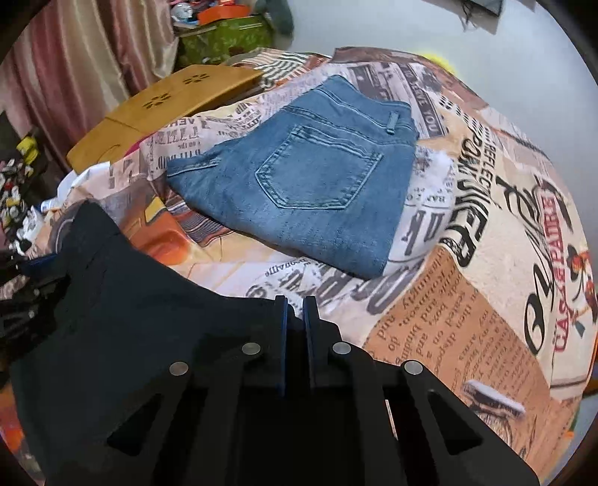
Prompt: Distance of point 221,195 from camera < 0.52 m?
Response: Yes

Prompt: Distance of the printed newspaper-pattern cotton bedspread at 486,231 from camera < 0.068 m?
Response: No

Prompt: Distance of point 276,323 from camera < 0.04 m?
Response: No

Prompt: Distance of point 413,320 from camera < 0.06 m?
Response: No

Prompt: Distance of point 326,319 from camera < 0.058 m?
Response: No

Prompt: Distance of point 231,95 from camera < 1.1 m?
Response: Yes

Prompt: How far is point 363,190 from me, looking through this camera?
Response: 0.208 m

